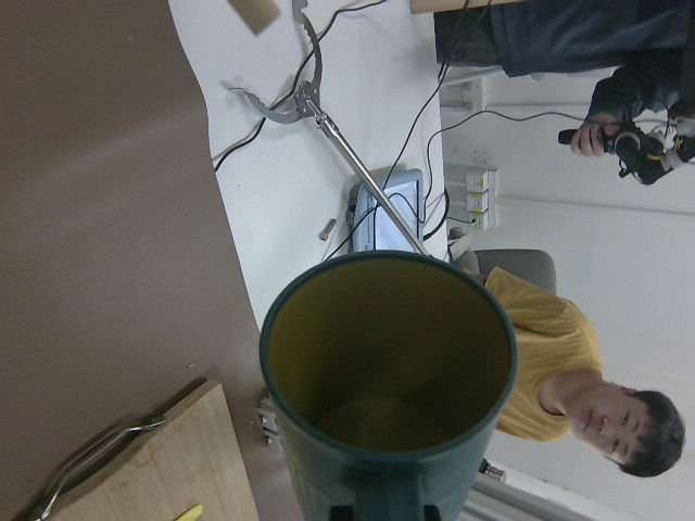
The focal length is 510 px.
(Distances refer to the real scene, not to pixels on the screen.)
The segment joining the spot at <375, 394> and the spot at <348, 53> has a length of 667mm.
The distance from the camera to the spot at <375, 394> is 209mm.
The distance from the camera to the spot at <276, 64> is 646mm.
Looking at the spot at <49, 382> and the spot at <345, 226>, the one further back is the spot at <345, 226>.
